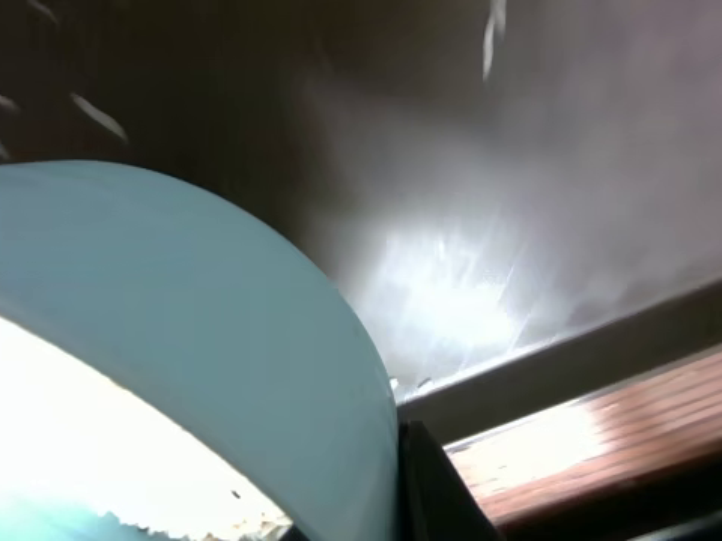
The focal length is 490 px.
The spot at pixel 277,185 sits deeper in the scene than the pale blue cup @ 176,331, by 84mm.
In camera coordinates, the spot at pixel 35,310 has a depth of 49mm.
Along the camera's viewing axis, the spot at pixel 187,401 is 51mm out.
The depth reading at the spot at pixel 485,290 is 155mm.
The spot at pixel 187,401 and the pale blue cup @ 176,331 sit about 9mm from each other.
